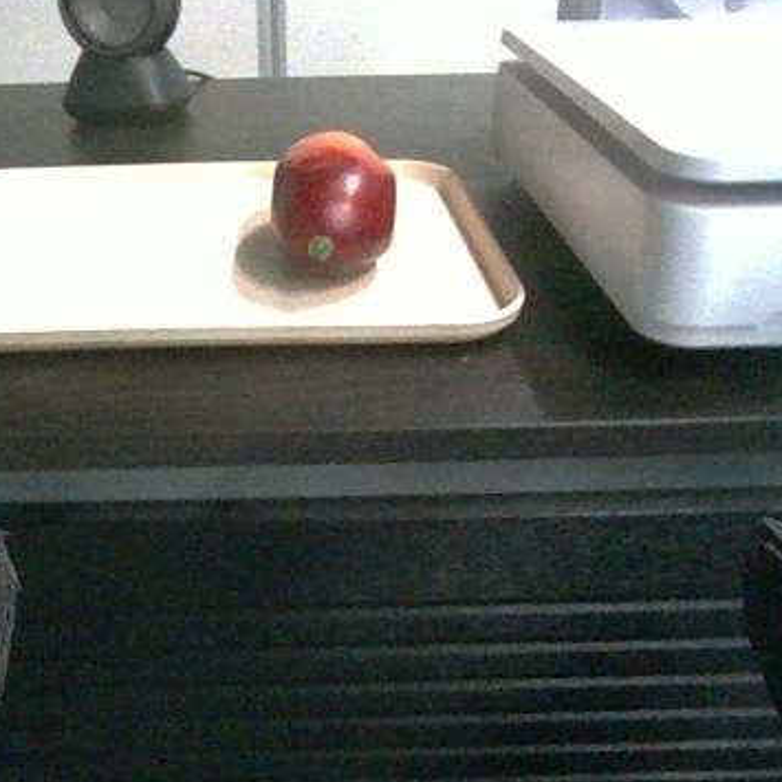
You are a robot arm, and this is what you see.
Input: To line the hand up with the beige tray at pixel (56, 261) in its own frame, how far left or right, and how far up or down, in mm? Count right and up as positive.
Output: [-129, -111]
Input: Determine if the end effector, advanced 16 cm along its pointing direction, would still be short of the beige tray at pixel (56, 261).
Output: yes
